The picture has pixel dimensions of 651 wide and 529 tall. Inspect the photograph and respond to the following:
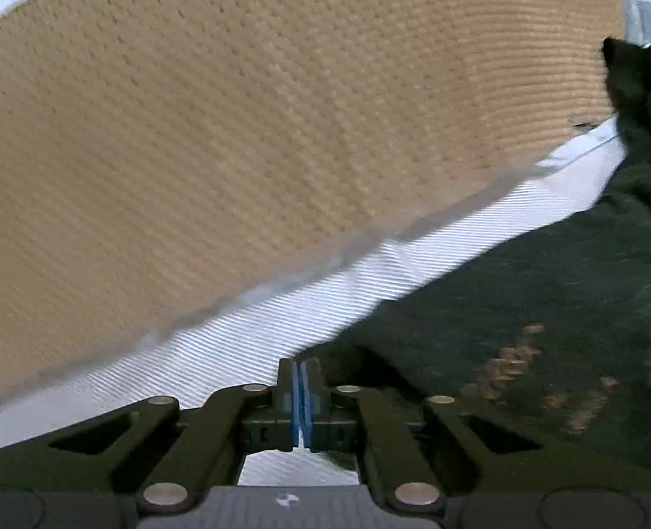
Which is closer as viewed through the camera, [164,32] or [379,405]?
[379,405]

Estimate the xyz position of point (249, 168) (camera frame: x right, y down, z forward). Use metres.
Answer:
(-0.078, -0.100, 0.431)

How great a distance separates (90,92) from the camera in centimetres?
35.9

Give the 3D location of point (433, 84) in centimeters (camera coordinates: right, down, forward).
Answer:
(13.5, -21.9, 47.7)

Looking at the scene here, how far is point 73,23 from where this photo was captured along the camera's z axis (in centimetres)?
33.3

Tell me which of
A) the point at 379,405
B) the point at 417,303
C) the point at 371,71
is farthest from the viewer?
the point at 371,71

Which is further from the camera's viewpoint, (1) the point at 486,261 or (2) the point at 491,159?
(2) the point at 491,159

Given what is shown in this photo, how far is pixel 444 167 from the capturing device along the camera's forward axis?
500 mm

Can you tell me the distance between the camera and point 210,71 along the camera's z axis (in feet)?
1.30

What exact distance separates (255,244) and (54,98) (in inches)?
10.64

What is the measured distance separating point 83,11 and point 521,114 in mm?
552

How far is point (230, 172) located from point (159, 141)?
0.08 m

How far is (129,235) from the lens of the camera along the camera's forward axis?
0.40 m

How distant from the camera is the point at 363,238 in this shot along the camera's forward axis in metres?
0.49

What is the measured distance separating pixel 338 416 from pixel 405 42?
0.47 m

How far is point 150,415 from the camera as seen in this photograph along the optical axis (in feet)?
0.28

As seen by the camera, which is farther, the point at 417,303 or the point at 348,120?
the point at 348,120

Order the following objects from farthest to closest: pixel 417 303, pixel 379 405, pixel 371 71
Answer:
pixel 371 71, pixel 417 303, pixel 379 405

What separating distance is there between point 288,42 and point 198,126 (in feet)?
0.44

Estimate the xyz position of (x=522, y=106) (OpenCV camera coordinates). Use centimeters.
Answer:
(27.1, -21.4, 50.9)

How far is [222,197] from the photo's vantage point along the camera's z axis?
42.8 centimetres

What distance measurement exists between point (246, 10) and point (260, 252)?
0.27 meters

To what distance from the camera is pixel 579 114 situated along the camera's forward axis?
0.51 meters
